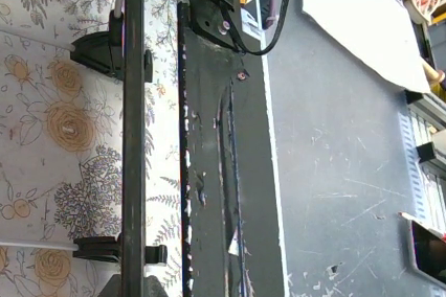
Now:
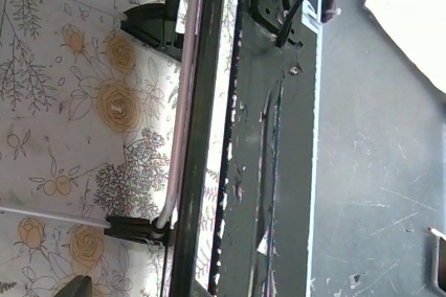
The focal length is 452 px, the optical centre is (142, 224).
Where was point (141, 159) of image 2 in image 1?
[99, 175]
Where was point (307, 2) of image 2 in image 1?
[246, 12]
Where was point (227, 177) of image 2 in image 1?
[188, 184]
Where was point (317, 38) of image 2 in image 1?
[260, 44]
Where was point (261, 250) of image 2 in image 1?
[232, 251]
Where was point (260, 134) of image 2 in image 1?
[216, 139]
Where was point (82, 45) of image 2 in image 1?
[26, 73]
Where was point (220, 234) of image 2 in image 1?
[188, 240]
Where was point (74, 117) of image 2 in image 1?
[26, 141]
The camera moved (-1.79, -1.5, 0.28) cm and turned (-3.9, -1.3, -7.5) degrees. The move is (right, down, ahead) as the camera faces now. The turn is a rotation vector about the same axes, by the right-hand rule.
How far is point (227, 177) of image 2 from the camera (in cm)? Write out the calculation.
Same point in image 1: (188, 184)
Lens distortion: small
With the camera's turn undone = (188, 184) rotated by (3.9, 1.3, 7.5) degrees = (206, 160)
Disparity in x = 206 - 227 = -21 px
Pixels from centre = 206 - 142 = 64 px
Depth = (focal length × move right - pixels from centre × move ahead) / disparity = (452 × (-1.79) - 64 × 0.28) / (-21) = (-809.08 - 17.92) / (-21) = -827 / (-21) = 39.4 cm
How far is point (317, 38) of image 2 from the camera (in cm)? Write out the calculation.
Same point in image 1: (260, 44)
Lens distortion: small
With the camera's turn undone = (260, 44) rotated by (3.9, 1.3, 7.5) degrees = (300, 24)
Disparity in x = 300 - 317 = -17 px
Pixels from centre = 300 - 142 = 158 px
Depth = (focal length × move right - pixels from centre × move ahead) / disparity = (452 × (-1.79) - 158 × 0.28) / (-17) = (-809.08 - 44.24) / (-17) = -853.32 / (-17) = 50.2 cm
